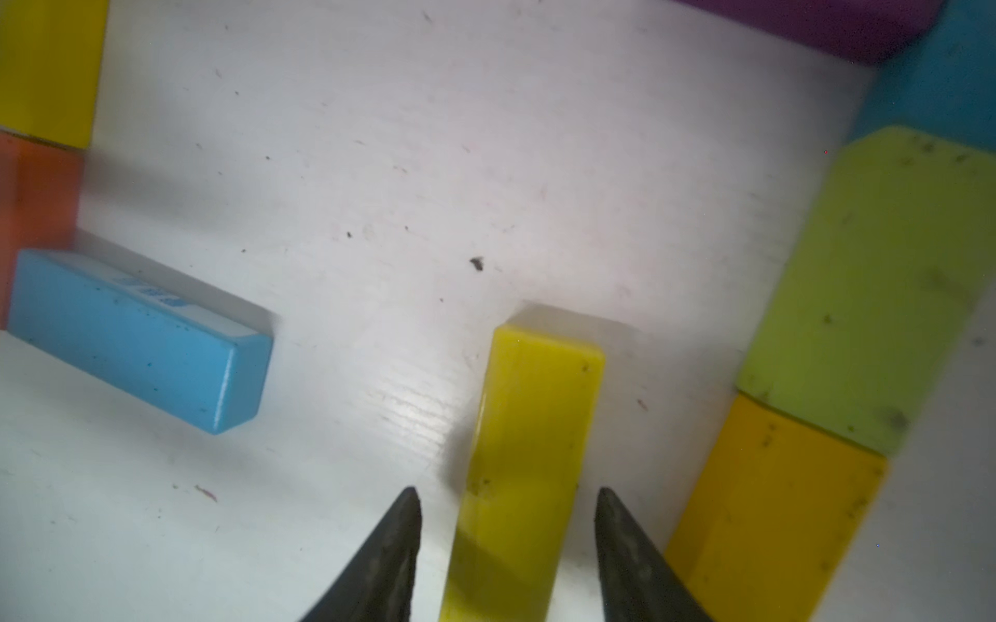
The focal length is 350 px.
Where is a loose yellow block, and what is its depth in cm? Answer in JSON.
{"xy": [533, 430], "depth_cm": 9.3}
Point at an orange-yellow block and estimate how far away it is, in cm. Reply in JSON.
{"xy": [770, 512], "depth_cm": 8.3}
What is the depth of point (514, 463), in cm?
9.4
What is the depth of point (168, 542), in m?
0.129
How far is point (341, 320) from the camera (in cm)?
11.0
